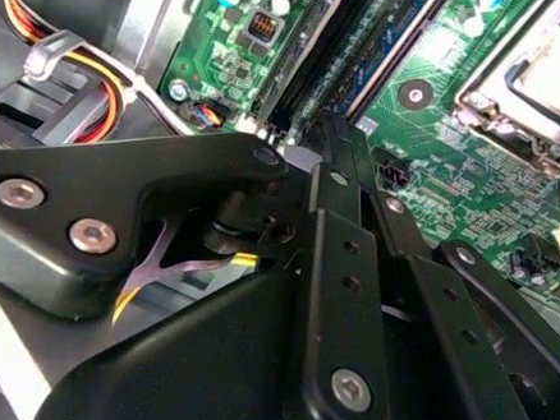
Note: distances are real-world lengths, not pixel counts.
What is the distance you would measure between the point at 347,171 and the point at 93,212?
0.07m

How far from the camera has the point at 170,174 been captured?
3.82 inches

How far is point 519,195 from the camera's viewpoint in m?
0.20

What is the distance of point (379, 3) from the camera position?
155mm

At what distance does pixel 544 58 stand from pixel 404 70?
0.04 m

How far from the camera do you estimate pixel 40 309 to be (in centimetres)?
7.5

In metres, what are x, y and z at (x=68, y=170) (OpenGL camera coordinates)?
(-0.035, 0.007, -0.085)

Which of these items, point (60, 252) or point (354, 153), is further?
point (354, 153)

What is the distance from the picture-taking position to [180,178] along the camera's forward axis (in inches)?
3.86

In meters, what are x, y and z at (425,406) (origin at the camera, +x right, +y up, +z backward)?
(0.022, -0.030, -0.079)

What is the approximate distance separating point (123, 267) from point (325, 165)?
0.07 metres

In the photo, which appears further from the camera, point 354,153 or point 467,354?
point 354,153

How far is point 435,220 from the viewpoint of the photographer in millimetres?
209

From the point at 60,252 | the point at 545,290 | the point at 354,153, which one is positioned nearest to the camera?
the point at 60,252

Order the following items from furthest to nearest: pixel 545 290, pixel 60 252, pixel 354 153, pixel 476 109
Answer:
pixel 545 290, pixel 476 109, pixel 354 153, pixel 60 252

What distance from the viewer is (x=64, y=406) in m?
0.06

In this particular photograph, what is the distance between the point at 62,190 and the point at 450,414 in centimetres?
6.8

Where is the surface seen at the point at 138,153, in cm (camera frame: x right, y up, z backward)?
(-2.7, 1.1, -9.8)

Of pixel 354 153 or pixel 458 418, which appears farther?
pixel 354 153

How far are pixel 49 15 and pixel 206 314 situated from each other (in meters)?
0.16

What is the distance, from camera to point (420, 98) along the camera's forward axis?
0.578ft

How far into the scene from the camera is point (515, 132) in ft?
0.58

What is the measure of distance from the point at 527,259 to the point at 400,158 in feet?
0.24
